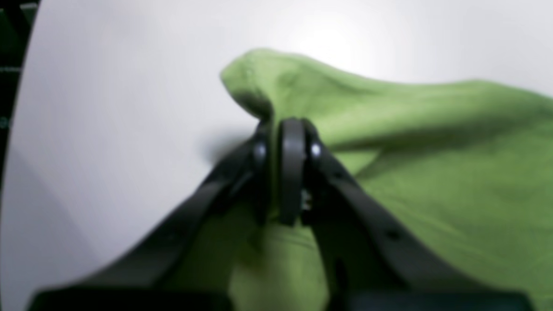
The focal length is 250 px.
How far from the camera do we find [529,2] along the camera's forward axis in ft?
0.573

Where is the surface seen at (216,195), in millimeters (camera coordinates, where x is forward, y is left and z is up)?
(77, 18, -12)

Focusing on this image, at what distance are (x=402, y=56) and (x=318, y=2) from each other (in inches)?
2.82

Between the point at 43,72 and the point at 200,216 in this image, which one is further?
the point at 43,72

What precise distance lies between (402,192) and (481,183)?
0.052 meters

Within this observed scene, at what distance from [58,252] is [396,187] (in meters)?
0.241

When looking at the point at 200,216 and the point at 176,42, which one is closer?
the point at 200,216

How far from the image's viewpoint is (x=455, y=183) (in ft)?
0.531

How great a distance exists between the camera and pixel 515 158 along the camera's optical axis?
0.528ft

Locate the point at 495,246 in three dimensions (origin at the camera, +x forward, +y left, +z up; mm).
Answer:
(158, -142, -59)

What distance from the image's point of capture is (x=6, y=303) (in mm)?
184

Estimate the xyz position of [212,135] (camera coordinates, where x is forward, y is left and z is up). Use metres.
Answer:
(0.180, 0.045, 0.014)

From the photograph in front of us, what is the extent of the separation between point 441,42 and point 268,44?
0.403ft

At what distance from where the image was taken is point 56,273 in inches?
7.15

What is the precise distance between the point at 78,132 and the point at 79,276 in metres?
0.103

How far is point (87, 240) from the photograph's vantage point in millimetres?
181

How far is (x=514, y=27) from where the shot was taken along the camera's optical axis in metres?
0.174

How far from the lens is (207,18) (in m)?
0.186

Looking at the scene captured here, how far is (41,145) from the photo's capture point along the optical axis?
18.9 cm

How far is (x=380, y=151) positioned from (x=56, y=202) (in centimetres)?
23.1
